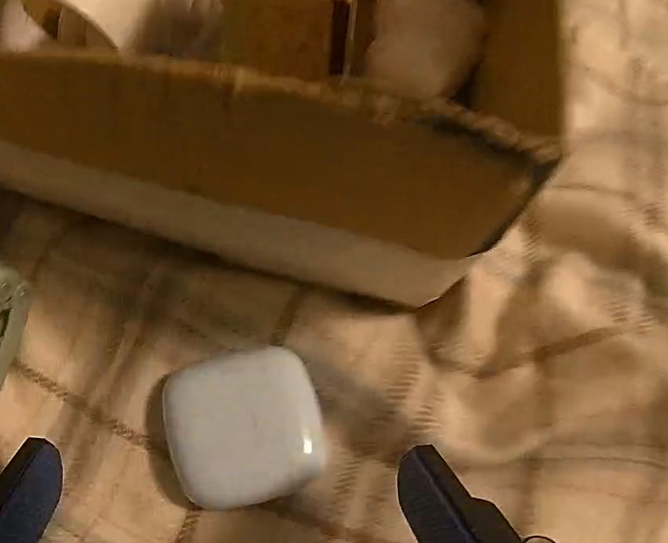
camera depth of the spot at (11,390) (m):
0.141
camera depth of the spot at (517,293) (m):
0.181
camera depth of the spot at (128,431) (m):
0.143
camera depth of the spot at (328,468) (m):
0.145
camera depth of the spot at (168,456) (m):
0.141
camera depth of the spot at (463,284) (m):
0.175
